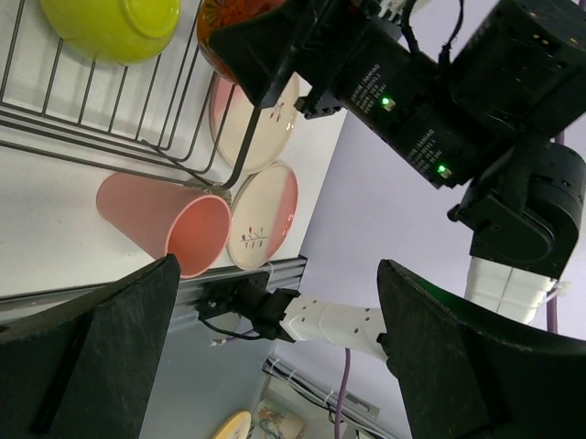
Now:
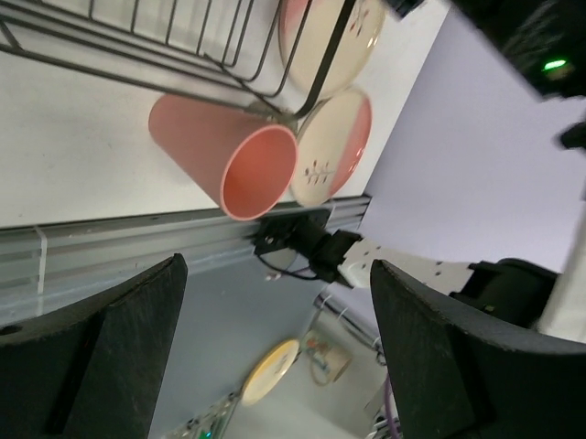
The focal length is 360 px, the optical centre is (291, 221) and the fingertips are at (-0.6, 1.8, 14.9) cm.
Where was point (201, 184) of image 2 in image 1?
[146, 249]
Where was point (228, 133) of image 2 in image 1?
[169, 203]
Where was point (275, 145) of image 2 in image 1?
[210, 212]
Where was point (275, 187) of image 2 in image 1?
[213, 248]
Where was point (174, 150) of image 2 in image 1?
[121, 221]
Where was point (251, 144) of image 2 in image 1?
[189, 211]
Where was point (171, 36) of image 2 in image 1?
[113, 126]
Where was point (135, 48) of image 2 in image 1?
[82, 136]
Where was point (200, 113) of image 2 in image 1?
[143, 188]
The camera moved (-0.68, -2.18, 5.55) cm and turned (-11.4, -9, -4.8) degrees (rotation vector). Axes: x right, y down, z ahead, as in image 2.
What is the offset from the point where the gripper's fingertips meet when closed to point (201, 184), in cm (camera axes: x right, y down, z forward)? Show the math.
Same point in image 1: (146, 249)
Lens distortion: small
Corrected for the turn = (146, 249) rotated by (11.4, 9, 4.8) degrees = (209, 168)
Disparity in y = 168 - 184 = -16 px
Pixels from centre = 168 - 221 = -53 px
Depth = (focal length * move down - pixels from centre * move ahead) / disparity = (360 * (-2.18) - (-53) * 5.55) / (-16) = (-784.8 - (-294.15)) / (-16) = -490.65 / (-16) = 30.7 cm
Right of the camera = (x - centre x) * depth / focal length = (201 - 291) * 30.7 / 360 = -7.7 cm
Down from the camera = (y - centre y) * depth / focal length = (184 - 221) * 30.7 / 360 = -3.2 cm
From the fingertips = (right, down, depth) - fingertips = (-7.7, -3.2, 30.7) - (-0.6, 1.8, 14.9) = (-7.1, -5.0, 15.8) cm
Between the fingers? no
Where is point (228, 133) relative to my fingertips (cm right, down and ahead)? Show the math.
Same point in image 1: (169, 203)
Lens distortion: small
Corrected for the turn = (169, 203) rotated by (11.4, 9, 4.8) degrees = (231, 124)
Disparity in y = 124 - 133 = -9 px, too small to triangulate
Estimated depth ~ 27.4 cm
Right of the camera = (x - centre x) * depth / focal length = (228 - 291) * 27.4 / 360 = -4.8 cm
Down from the camera = (y - centre y) * depth / focal length = (133 - 221) * 27.4 / 360 = -6.7 cm
From the fingertips = (right, down, depth) - fingertips = (-4.8, -6.7, 27.4) - (-0.6, 1.8, 14.9) = (-4.2, -8.5, 12.5) cm
Between the fingers? no
